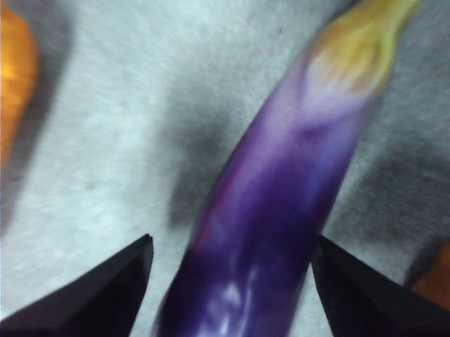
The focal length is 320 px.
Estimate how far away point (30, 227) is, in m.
0.144
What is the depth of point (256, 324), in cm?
9.2
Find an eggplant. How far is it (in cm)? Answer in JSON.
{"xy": [236, 284], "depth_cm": 9.2}
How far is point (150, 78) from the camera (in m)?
0.119
